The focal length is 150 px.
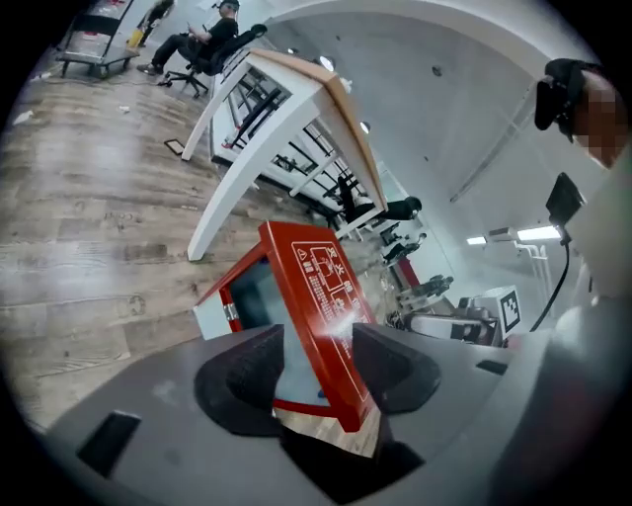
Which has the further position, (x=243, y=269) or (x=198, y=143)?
(x=198, y=143)

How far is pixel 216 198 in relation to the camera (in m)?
0.355

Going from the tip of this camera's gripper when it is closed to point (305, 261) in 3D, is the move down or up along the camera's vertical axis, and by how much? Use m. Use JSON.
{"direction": "up", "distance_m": 0.040}

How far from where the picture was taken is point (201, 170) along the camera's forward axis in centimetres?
75.4

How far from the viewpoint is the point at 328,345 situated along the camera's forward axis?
0.189 metres

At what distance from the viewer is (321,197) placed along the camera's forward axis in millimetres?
2194

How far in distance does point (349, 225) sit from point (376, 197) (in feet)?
1.630

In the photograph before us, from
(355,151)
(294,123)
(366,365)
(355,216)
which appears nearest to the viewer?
(366,365)

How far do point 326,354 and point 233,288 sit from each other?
0.970 feet

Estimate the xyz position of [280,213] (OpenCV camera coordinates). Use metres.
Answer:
(-0.335, -0.345, 1.273)

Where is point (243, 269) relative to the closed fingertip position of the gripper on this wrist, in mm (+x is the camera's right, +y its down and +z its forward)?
(-155, -22, 162)

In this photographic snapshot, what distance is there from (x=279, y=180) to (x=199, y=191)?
87.7 cm

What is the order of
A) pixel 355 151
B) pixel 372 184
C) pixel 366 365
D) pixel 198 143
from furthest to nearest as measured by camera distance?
pixel 198 143 → pixel 372 184 → pixel 355 151 → pixel 366 365

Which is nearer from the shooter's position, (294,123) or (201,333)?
(294,123)

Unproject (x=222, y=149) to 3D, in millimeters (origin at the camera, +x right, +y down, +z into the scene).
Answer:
(-708, -761, 859)

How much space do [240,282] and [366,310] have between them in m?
0.306

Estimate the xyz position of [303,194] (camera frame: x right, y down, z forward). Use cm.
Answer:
(-19.4, -74.4, 181.0)

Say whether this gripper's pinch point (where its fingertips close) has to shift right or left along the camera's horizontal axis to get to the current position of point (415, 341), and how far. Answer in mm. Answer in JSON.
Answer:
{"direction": "right", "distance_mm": 37}

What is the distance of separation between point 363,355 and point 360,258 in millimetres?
2672

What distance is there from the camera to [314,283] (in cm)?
23.2

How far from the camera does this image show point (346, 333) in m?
0.226

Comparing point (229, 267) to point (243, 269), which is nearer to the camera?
point (243, 269)

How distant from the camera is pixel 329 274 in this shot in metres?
0.272

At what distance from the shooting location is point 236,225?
814 mm

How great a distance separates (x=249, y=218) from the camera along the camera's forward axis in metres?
0.928

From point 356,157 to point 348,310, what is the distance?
45.0cm

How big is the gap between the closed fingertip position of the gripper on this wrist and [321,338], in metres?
0.100
